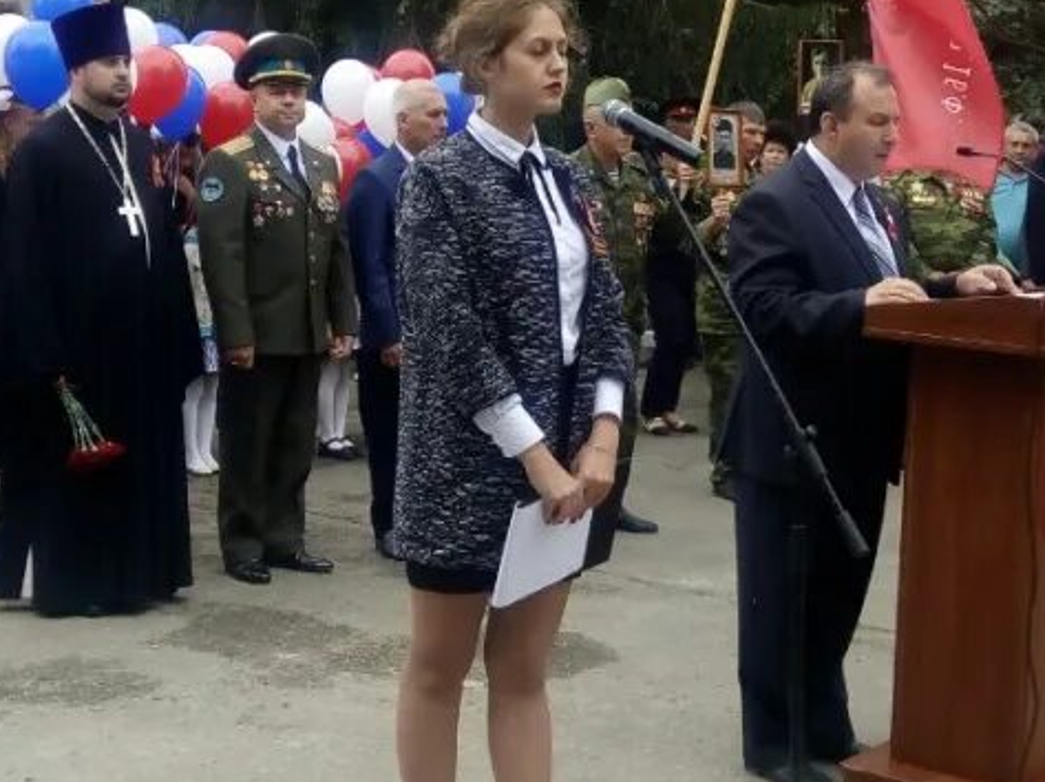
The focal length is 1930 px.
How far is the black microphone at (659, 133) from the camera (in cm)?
374.4
